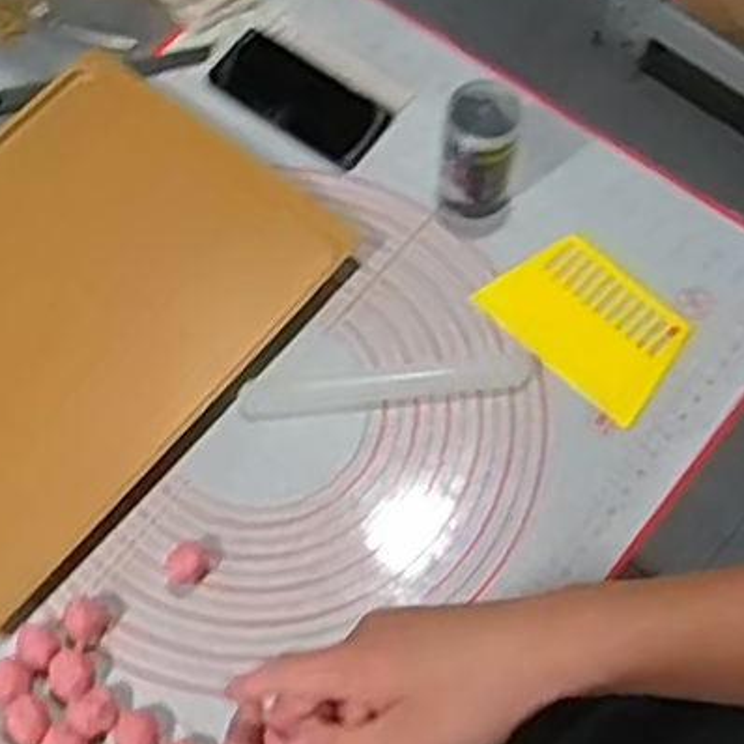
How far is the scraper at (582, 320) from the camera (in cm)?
88.4
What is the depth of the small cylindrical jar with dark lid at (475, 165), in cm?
88.5
